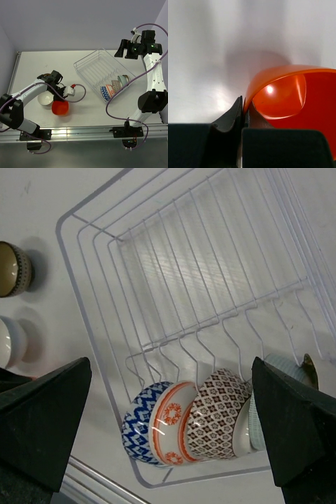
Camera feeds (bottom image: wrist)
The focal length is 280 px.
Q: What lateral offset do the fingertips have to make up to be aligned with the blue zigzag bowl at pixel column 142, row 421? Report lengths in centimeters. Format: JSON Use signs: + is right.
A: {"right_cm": -4.2}
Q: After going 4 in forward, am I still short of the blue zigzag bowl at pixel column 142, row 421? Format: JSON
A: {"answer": false}
